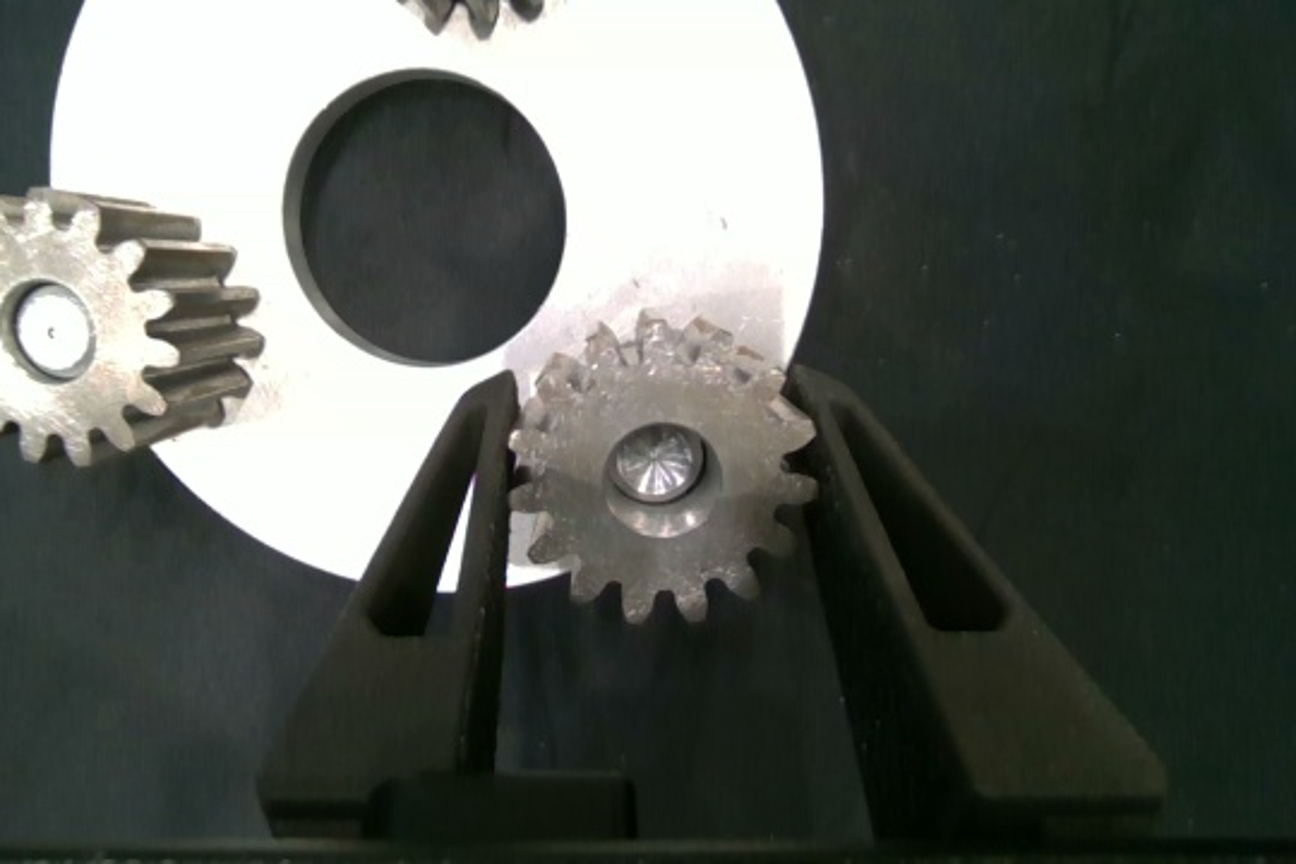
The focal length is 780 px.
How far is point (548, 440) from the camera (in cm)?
10.0
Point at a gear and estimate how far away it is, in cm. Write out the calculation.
Location: (94, 334)
Opposite edges: (90, 198), (90, 462)
Size in the image = 462 - 198 = 264 px
Physical size ≈ 4.0 cm
Depth = focal length * physical size / size in the image = 780 * 4.0 / 264 = 11.8 cm
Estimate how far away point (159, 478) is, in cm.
15.8
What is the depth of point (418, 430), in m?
0.143
